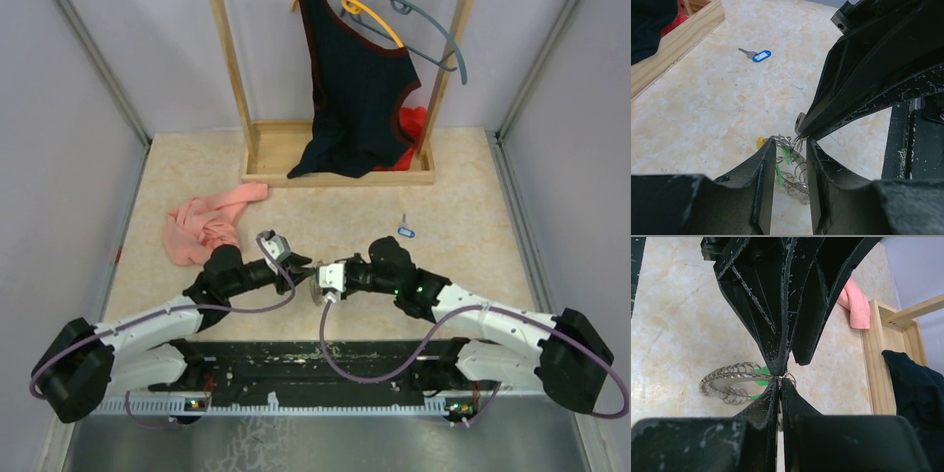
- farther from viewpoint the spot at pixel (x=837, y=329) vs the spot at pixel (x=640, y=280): the spot at pixel (x=837, y=329)
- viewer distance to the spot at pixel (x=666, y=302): 26 centimetres
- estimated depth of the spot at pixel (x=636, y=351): 23 centimetres
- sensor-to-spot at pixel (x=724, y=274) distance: 12 centimetres
